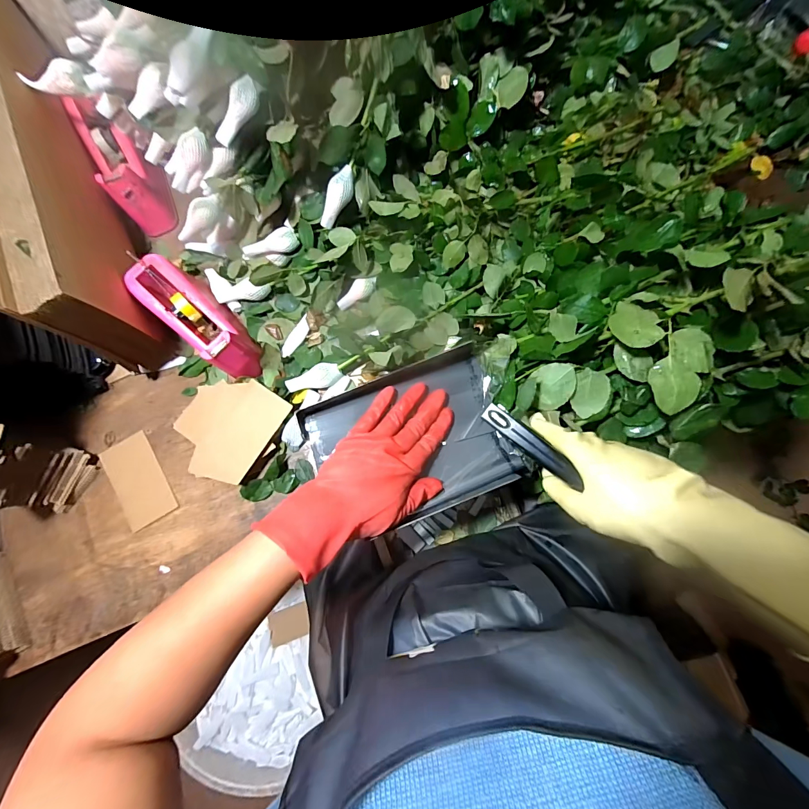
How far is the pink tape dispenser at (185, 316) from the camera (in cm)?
51.8
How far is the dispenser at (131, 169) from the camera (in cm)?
55.8
